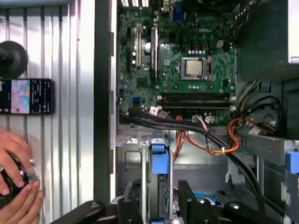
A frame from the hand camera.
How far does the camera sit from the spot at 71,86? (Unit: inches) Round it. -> About 16 inches from the camera.
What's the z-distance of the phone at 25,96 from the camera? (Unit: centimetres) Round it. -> Roughly 39 centimetres.
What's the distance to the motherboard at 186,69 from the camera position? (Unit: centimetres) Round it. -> The depth is 38 centimetres.
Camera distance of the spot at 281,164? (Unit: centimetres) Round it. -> Roughly 25 centimetres.
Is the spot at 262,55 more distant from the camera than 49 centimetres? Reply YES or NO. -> NO
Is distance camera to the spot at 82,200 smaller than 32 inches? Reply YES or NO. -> YES
